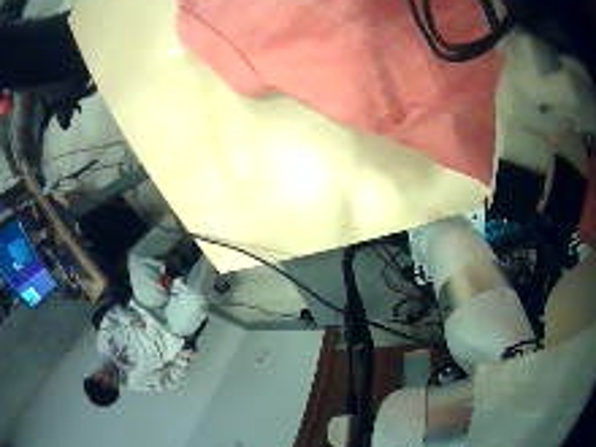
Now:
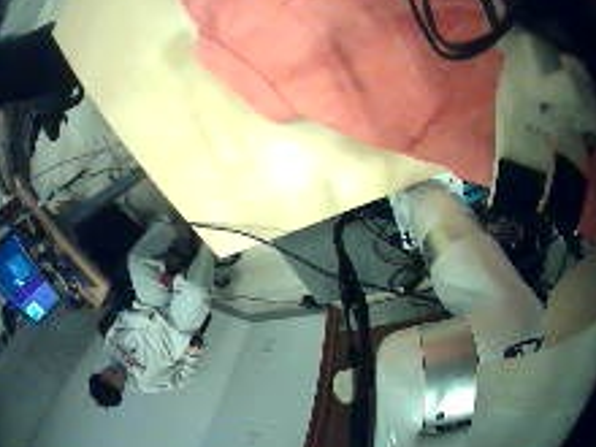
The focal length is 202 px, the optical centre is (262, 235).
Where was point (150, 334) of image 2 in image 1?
[143, 334]
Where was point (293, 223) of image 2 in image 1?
[301, 247]
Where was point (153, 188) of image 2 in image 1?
[155, 188]
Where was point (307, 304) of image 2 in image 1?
[304, 319]
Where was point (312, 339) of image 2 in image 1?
[307, 355]
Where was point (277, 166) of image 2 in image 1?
[289, 184]
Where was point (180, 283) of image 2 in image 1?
[178, 286]
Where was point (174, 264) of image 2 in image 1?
[175, 266]
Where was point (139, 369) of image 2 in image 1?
[129, 367]
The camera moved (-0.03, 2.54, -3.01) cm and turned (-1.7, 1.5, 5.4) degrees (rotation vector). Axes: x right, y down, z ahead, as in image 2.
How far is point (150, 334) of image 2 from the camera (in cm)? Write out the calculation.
In image 1: (143, 334)
Lens distortion: too large to triangulate
Depth ≈ 111.2 cm
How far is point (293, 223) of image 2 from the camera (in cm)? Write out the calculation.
In image 1: (301, 247)
Lens distortion: small
Without the rotation = (301, 247) rotated by (1.7, -1.5, -5.4) degrees = (296, 238)
Parallax in y = 238 - 223 = 15 px
Pixels from centre = 238 - 235 = 3 px
Depth = (focal length * move down - pixels from centre * move ahead) / parallax = (202 * 2.54 - 3 * (-3.01)) / 15 = (513.08 - (-9.03)) / 15 = 522.11 / 15 = 34.8 cm
